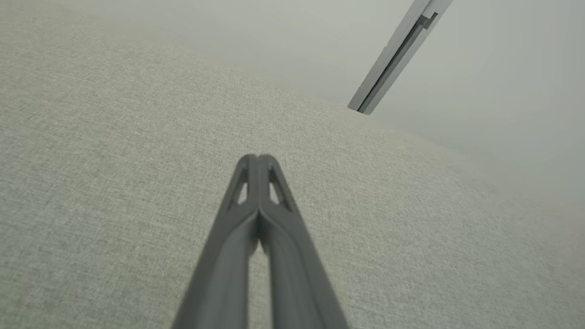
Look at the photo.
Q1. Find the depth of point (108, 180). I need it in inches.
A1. 7.4 in

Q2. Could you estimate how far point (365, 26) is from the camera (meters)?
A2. 0.654 m

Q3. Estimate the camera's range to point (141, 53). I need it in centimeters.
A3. 33.1 cm

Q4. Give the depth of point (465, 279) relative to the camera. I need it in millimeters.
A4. 260 mm

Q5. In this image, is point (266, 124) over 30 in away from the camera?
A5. no

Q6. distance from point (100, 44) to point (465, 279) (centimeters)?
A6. 41.6 cm

